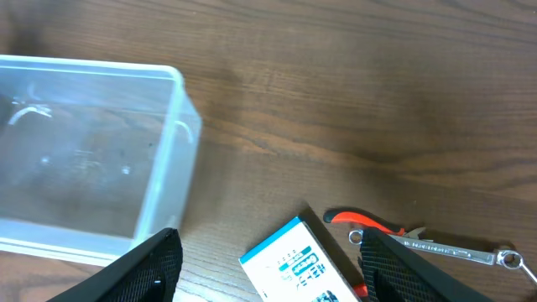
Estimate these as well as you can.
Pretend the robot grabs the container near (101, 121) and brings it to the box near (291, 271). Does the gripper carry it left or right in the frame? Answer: right
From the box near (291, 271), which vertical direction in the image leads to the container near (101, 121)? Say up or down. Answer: up
